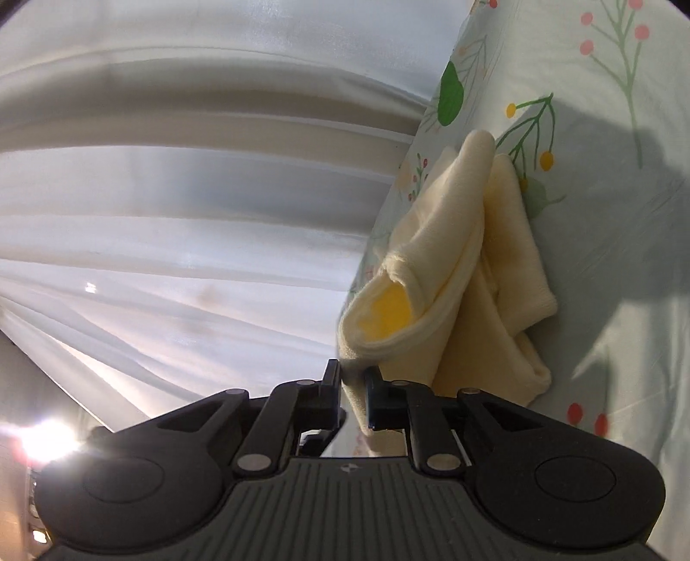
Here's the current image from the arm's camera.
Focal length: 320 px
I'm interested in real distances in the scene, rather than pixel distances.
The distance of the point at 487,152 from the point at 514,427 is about 0.125 meters.
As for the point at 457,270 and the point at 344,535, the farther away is the point at 457,270.
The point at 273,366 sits 0.855 meters from the camera.
